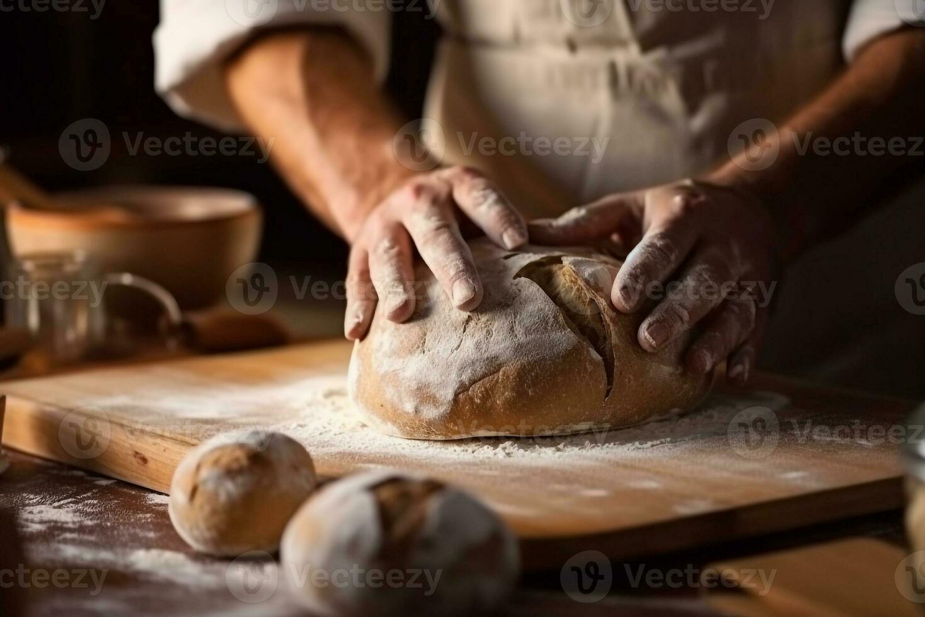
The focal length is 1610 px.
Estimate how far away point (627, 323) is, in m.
1.07
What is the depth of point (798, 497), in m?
0.95
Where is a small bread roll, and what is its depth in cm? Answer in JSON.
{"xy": [240, 492], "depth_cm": 89.5}
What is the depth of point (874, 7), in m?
1.27
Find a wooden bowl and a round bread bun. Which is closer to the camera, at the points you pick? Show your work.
Wooden bowl: at (150, 234), depth ≈ 138.3 cm
Round bread bun: at (518, 355), depth ≈ 104.2 cm
Comparison: 104.2 < 138.3
Closer to the camera: round bread bun
